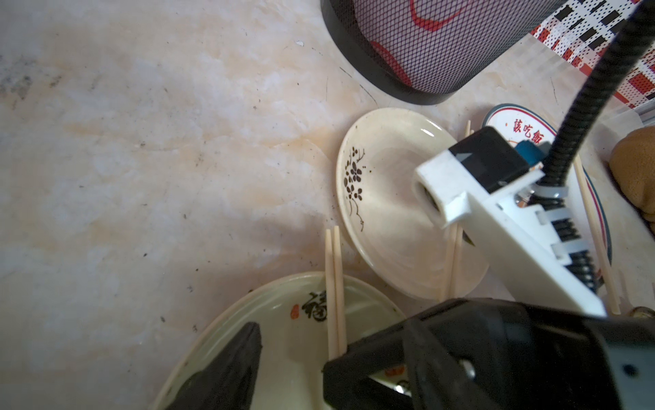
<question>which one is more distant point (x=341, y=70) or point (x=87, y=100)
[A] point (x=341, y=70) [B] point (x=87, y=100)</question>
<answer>[A]</answer>
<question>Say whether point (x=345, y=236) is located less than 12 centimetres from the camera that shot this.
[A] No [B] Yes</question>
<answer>[A]</answer>
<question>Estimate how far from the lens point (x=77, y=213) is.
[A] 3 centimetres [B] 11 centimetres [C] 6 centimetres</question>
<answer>[B]</answer>
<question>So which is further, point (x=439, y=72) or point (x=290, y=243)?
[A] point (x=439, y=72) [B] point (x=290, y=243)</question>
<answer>[A]</answer>
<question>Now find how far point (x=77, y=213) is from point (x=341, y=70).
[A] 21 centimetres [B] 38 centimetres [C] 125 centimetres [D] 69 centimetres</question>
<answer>[A]</answer>
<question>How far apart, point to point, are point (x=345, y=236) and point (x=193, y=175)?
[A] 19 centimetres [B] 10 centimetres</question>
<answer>[B]</answer>
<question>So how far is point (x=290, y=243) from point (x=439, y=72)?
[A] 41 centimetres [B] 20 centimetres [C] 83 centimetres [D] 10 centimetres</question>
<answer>[B]</answer>
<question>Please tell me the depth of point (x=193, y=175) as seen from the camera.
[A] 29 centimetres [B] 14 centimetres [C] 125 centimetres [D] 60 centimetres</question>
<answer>[B]</answer>
